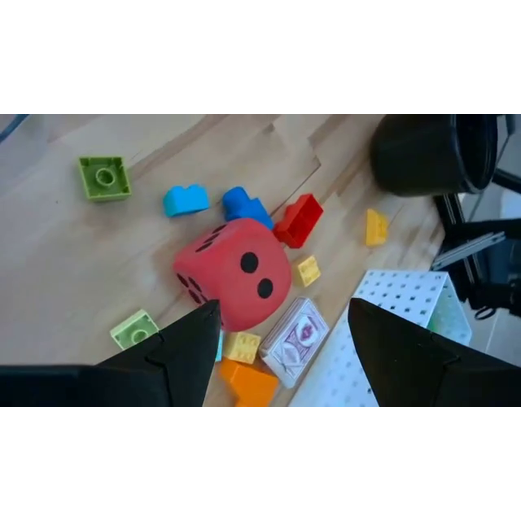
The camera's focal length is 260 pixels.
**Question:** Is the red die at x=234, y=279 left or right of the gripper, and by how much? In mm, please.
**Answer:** 33 millimetres left

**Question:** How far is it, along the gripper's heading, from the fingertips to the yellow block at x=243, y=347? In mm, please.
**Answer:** about 143 millimetres

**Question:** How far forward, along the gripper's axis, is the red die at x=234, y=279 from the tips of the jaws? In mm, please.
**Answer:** about 96 millimetres

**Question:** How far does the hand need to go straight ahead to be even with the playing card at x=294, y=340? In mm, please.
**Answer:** about 182 millimetres

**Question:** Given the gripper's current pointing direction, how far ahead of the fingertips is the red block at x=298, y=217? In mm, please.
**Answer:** about 213 millimetres

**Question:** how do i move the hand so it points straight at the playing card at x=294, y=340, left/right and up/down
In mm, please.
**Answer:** 29 millimetres right, 150 millimetres down

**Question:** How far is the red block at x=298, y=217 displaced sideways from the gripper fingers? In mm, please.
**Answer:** 31 millimetres right

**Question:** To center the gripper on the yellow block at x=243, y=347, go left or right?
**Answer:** left

